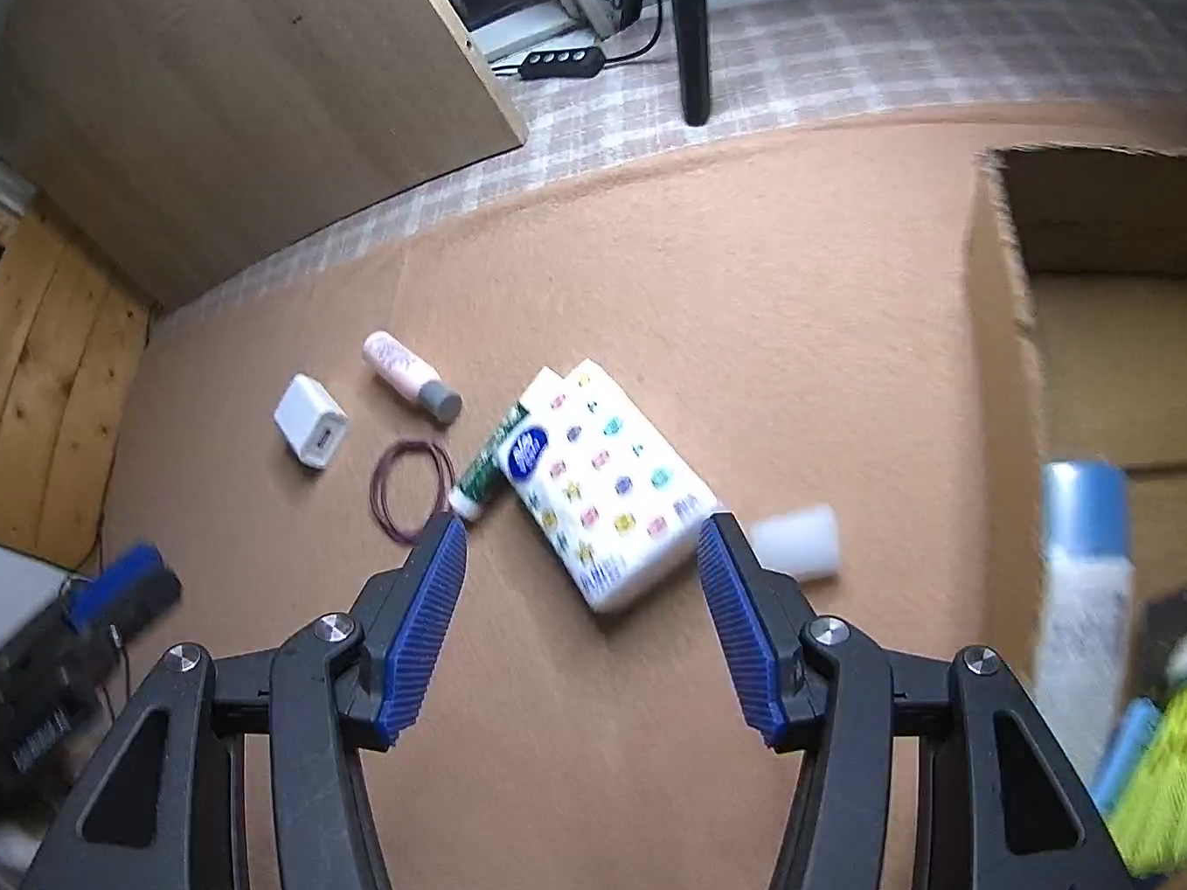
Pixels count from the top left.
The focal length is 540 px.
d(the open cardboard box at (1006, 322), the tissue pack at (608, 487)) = 5 in
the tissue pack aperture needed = 2 in
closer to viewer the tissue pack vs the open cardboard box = the open cardboard box
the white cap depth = 6 in
